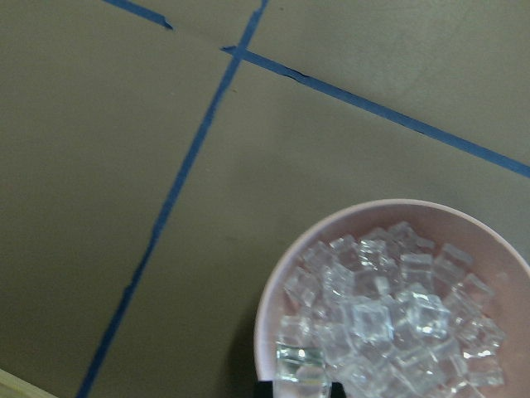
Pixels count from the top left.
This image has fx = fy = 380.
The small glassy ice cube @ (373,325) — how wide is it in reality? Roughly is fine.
About 3 cm.
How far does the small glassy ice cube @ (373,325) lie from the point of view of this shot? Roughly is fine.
I'd estimate 30 cm.
